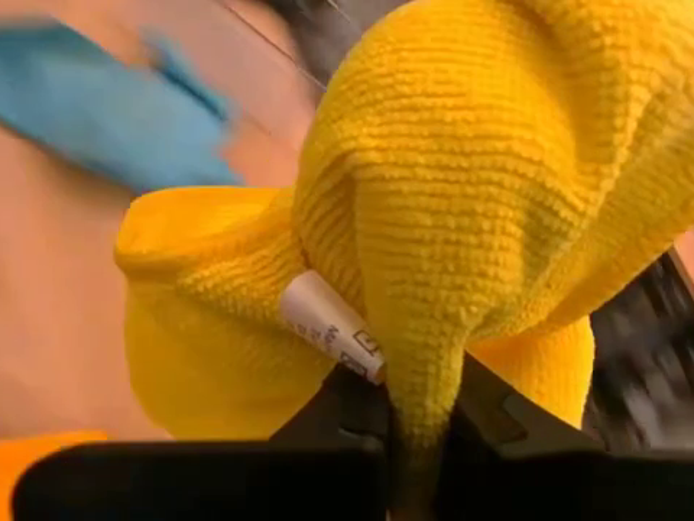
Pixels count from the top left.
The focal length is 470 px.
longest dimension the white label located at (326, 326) 23 mm
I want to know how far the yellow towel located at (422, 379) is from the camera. 74 mm
